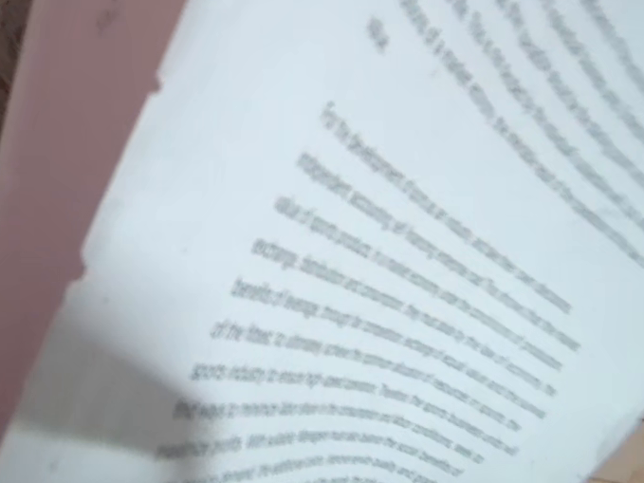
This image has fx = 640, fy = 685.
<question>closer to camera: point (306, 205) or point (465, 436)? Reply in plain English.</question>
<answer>Looks like point (306, 205).</answer>
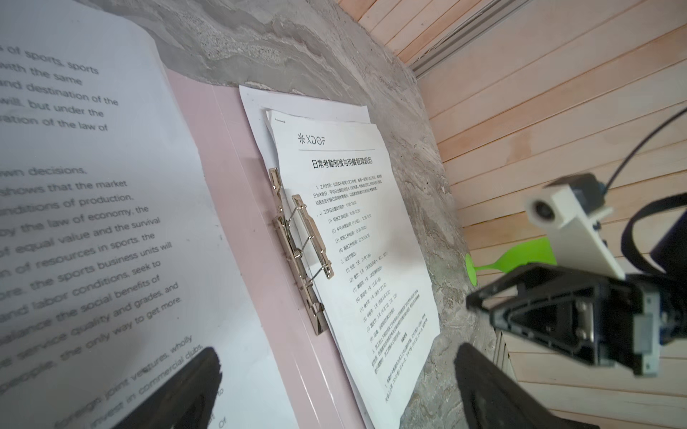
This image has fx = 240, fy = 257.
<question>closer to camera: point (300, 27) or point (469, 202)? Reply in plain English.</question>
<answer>Looks like point (300, 27).</answer>
